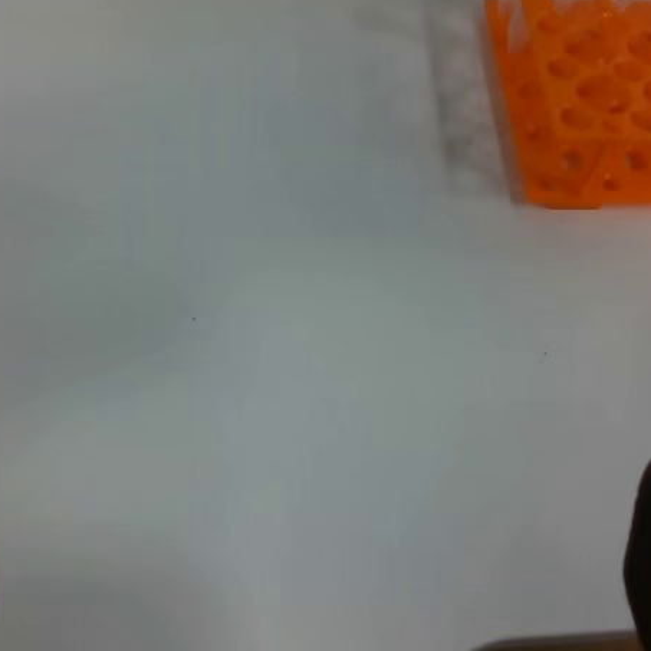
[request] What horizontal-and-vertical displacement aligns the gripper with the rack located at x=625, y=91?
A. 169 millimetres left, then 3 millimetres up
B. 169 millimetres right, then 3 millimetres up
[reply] B.
